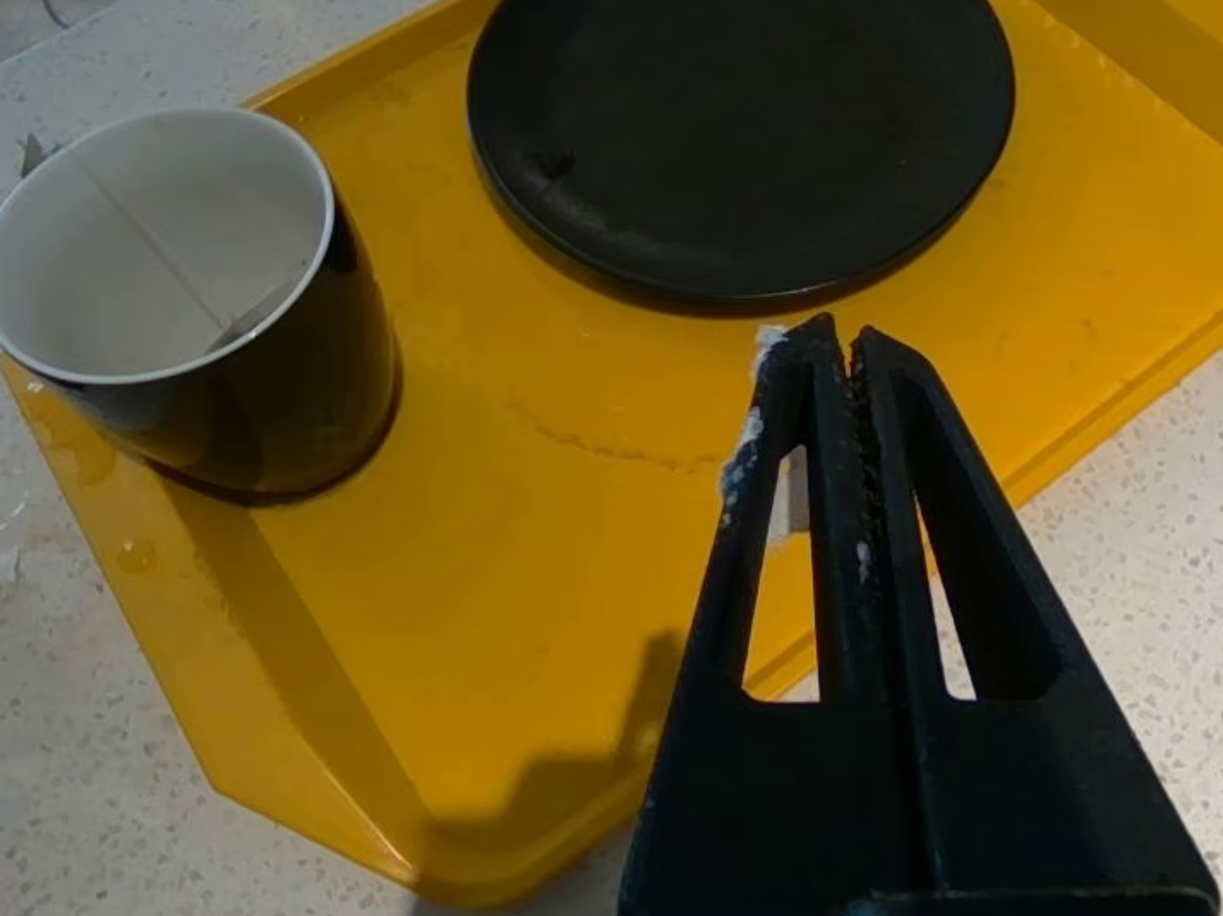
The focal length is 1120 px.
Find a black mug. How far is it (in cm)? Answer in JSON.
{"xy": [180, 295], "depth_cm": 33.7}
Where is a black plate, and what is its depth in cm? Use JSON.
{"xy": [745, 72], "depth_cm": 42.5}
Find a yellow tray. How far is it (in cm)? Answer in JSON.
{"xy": [409, 630], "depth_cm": 33.2}
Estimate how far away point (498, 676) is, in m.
0.325
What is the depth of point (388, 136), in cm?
42.2
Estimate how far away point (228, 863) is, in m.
0.303
